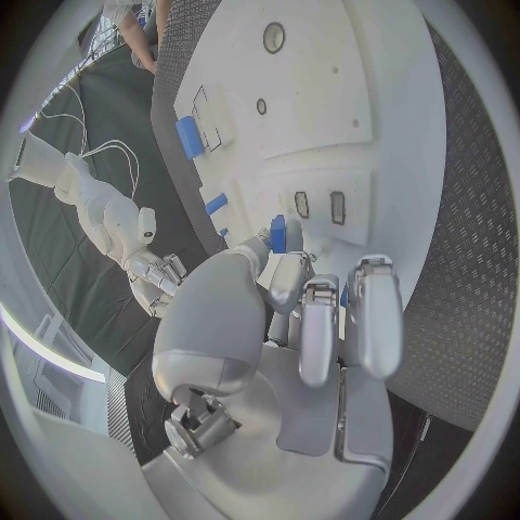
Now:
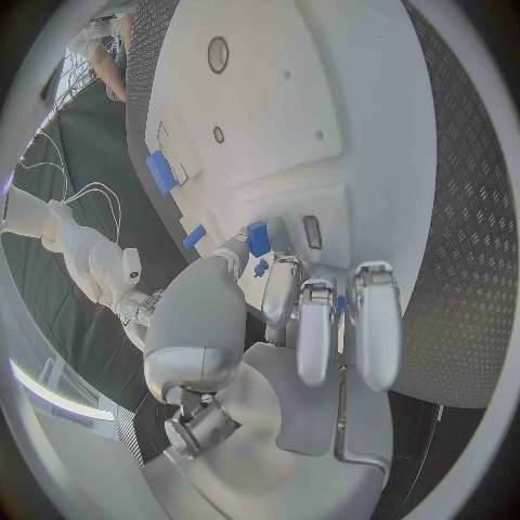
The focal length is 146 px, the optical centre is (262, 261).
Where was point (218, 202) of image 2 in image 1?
[246, 172]
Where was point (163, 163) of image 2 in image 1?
[192, 128]
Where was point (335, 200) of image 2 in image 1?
[361, 181]
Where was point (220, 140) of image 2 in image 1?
[262, 111]
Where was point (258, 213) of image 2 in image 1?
[287, 186]
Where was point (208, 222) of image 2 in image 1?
[231, 192]
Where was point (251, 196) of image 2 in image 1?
[283, 169]
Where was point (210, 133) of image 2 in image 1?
[253, 104]
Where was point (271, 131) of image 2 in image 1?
[313, 112]
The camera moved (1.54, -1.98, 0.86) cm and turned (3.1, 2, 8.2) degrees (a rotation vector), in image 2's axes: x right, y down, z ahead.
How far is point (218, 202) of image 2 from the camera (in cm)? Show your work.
In image 1: (246, 172)
Lens distortion: too large to triangulate
Estimated depth ≈ 17.2 cm
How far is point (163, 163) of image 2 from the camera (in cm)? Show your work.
In image 1: (192, 128)
Lens distortion: too large to triangulate
Estimated depth ≈ 18.5 cm
